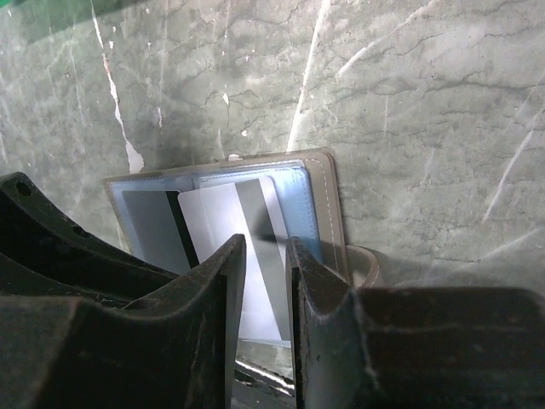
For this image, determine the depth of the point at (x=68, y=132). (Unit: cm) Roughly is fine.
About 23 cm
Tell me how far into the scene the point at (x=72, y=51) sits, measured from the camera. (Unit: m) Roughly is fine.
About 0.20 m
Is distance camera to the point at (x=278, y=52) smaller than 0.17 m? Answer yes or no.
Yes
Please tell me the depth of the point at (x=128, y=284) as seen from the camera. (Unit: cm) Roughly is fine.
About 16 cm
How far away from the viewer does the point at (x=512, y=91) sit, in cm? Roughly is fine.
About 10 cm
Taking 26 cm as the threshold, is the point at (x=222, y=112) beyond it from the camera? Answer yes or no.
No
